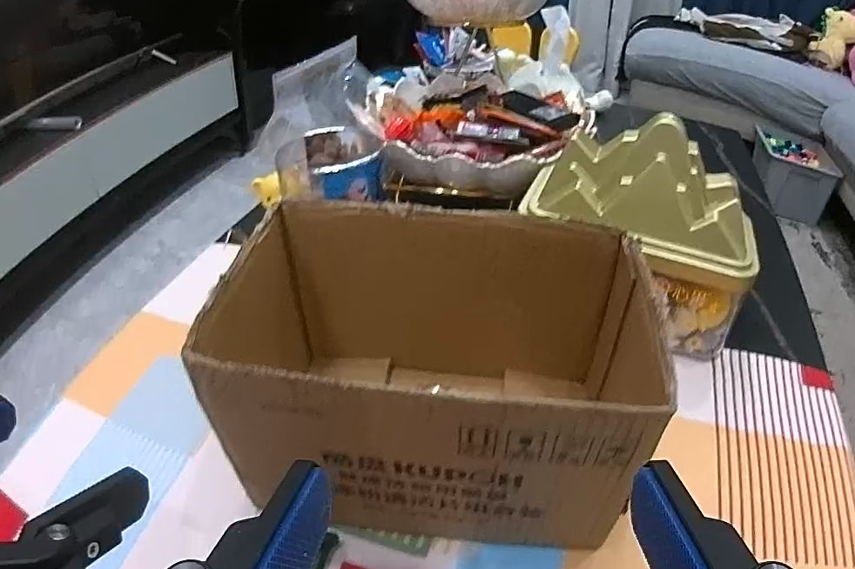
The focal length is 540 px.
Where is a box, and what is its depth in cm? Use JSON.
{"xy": [474, 376], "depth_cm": 42.0}
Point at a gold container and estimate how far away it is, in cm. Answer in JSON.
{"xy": [644, 184], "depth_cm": 40.0}
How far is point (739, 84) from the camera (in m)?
1.566
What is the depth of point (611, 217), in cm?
41.5
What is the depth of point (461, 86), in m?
0.688
